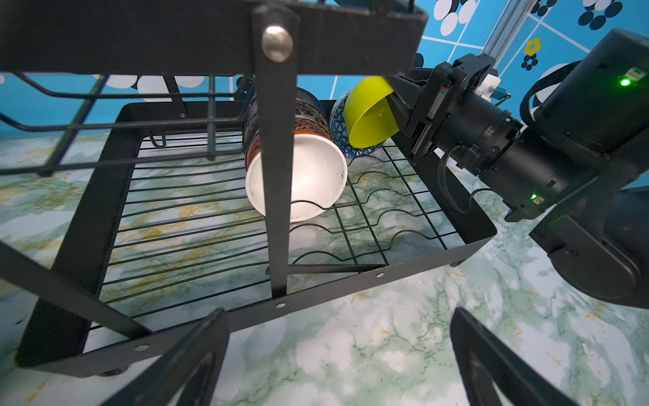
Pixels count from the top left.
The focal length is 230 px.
Depth estimate for the blue-patterned bowl @ [337, 123], please. Give it in mm. ~341 millimeters
Next, the distance between pixel [183, 203] and pixel [556, 314]. Give it in mm. ~502 millimeters
what is the distance from camera to pixel [490, 257] minus the distance to pixel [143, 49]
Give it in mm. ~277 millimeters
If I drew a straight line from pixel [490, 257] to the blue-patterned bowl @ [337, 123], how long would it be, in mm? ~291 millimeters
how far pixel [143, 49] from pixel [455, 106]
Give it in mm. ~220 millimeters
How much farther off is pixel [556, 314] than pixel [93, 355], in mm? ~143 millimeters
How far away does pixel [208, 238] sit from the point where this was shot, in mm? ~276 millimeters
